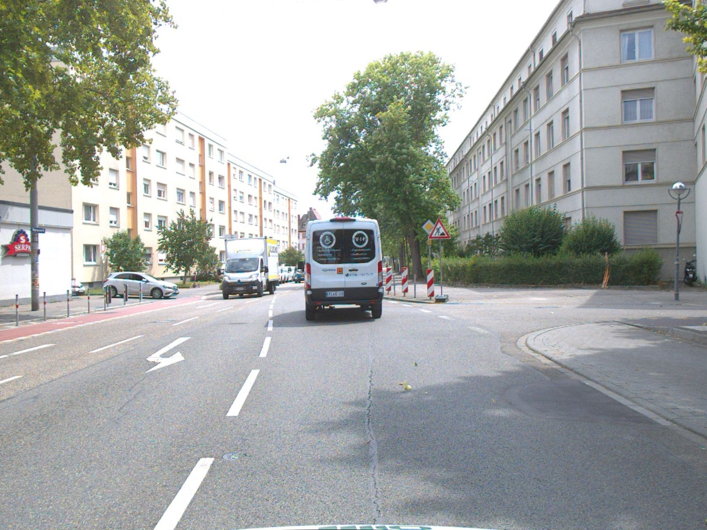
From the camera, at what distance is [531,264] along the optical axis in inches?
1305

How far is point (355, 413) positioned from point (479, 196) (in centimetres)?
7324

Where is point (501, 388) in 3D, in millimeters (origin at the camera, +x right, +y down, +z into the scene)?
(1785, 1422, 8676)

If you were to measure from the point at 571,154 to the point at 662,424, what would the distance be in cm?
3611

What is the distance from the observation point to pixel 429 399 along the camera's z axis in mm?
8025

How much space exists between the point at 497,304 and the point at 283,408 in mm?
16066

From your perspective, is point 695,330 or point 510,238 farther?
point 510,238

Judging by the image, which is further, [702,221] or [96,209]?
[96,209]

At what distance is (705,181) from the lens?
1196 inches

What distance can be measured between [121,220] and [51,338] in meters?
39.9

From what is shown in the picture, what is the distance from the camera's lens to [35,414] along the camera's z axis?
7.22m

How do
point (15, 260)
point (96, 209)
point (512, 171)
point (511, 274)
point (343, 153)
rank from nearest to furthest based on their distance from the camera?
1. point (15, 260)
2. point (511, 274)
3. point (96, 209)
4. point (343, 153)
5. point (512, 171)

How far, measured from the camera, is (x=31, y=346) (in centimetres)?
1450

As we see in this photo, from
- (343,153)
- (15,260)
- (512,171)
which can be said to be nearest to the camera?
(15,260)

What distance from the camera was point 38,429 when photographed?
654 cm

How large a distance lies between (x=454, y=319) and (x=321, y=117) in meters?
37.8

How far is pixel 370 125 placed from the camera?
56687 millimetres

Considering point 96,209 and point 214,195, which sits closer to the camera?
point 96,209

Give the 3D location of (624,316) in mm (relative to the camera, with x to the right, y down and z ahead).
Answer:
(6476, 1160, 17205)

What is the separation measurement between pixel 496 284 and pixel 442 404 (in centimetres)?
2845

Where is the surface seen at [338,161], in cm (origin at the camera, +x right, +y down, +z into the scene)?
(-113, -755, 5472)

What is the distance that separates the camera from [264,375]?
9.62 metres

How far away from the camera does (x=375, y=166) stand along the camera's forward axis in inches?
2165
